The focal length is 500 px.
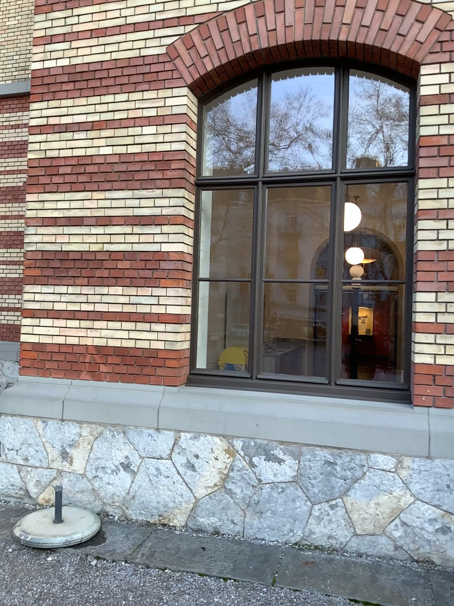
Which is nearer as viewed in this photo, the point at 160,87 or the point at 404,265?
the point at 404,265

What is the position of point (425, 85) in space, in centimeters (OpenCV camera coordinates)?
(137, -145, 344)

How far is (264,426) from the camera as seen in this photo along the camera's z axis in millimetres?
3588

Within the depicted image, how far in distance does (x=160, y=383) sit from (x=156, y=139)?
193 cm

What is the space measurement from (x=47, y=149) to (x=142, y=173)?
0.93 m

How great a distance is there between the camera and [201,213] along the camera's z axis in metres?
4.47

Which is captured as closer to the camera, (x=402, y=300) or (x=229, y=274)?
(x=402, y=300)

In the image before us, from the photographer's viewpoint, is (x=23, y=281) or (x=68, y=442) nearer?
(x=68, y=442)

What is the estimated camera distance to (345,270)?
3830 mm

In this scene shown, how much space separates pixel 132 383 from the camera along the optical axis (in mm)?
3963

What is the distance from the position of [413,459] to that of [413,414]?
0.29 metres

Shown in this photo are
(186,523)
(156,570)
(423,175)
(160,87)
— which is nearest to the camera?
(156,570)

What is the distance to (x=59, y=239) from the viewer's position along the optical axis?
166 inches

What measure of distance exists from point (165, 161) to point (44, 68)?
1.44 meters

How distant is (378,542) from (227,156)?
3270 mm

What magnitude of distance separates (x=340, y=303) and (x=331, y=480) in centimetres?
128

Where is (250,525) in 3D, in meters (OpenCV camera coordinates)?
(0.17, 1.63, 3.57)

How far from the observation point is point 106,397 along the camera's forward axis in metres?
3.95

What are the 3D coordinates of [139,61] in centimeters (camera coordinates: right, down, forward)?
(-70, -190, 406)

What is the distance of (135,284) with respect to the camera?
402 cm

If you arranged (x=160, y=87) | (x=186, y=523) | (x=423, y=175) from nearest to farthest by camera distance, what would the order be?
1. (x=423, y=175)
2. (x=186, y=523)
3. (x=160, y=87)

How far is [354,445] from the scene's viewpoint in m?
3.42

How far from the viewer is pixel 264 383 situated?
384 centimetres
